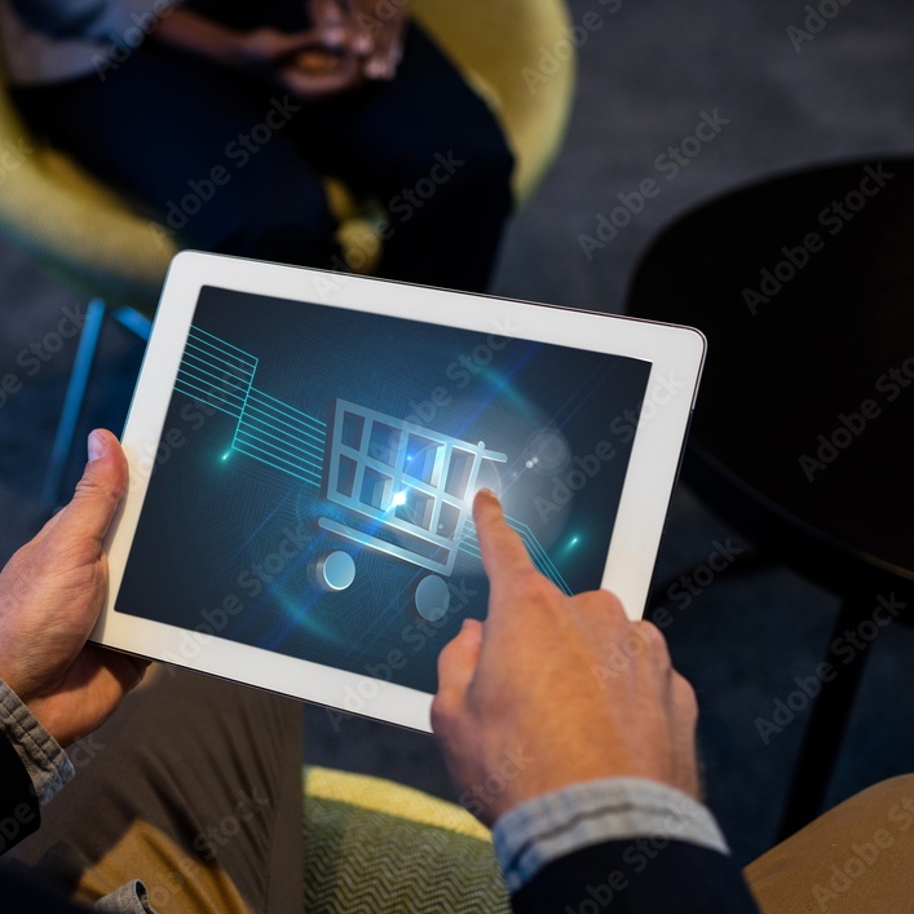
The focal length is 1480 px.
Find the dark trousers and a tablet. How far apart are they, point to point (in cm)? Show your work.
Dark trousers: pixel (286, 155), depth ≈ 108.0 cm
Tablet: pixel (378, 469), depth ≈ 71.6 cm
Difference across the image ≈ 23.2 cm
Depth difference = 108.0 - 71.6 = 36.4 cm
Total distance = √(difference across the image² + depth difference²) = √(23.2² + 36.4²) = 43.2 cm
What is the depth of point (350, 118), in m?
1.129
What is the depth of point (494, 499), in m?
0.686
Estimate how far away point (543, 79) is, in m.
1.155
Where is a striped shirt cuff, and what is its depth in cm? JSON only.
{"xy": [597, 824], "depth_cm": 55.6}
